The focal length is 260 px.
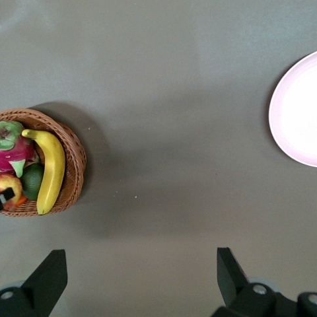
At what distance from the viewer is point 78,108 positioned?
553mm

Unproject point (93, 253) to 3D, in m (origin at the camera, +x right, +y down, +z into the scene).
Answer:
(-0.172, 0.255, 0.679)

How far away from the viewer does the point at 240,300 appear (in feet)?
0.319

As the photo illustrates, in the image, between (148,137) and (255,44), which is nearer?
(255,44)

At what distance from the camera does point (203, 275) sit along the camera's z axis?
60.7cm

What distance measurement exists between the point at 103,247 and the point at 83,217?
9.5 cm

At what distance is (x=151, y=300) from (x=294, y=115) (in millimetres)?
572

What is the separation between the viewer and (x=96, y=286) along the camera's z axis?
0.717 meters

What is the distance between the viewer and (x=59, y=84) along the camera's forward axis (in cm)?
54.6

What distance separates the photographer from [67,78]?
0.536m

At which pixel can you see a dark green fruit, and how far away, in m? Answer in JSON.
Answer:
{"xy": [30, 179], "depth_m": 0.559}

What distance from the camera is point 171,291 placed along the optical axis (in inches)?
25.57

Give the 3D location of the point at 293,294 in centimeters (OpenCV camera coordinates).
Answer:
(29.9, 30.2, 55.8)

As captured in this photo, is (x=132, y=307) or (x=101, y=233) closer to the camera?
(x=101, y=233)

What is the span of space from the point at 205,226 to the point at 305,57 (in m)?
0.374

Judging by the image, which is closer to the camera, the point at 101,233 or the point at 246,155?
the point at 246,155

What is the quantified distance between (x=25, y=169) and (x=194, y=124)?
1.242ft

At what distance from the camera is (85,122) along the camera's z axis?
21.97 inches
